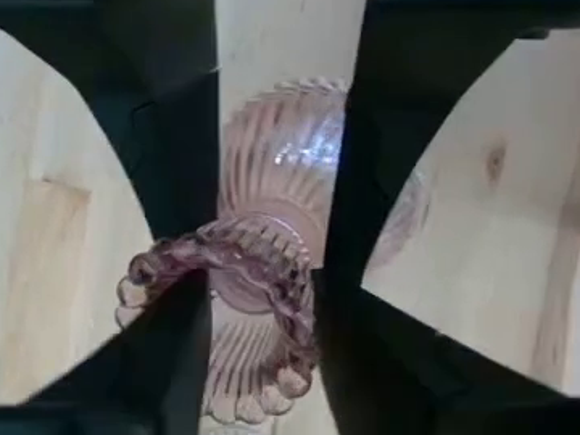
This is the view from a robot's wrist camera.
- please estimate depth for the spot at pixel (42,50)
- Somewhere near 8.6 centimetres.
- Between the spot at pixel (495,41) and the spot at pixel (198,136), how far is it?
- About 6.2 centimetres apart.
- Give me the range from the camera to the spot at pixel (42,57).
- 8.7 centimetres, roughly.
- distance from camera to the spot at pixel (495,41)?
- About 7.3 centimetres from the camera.
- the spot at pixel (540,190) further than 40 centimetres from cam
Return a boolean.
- false
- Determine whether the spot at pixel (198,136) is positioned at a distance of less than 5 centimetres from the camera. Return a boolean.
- false
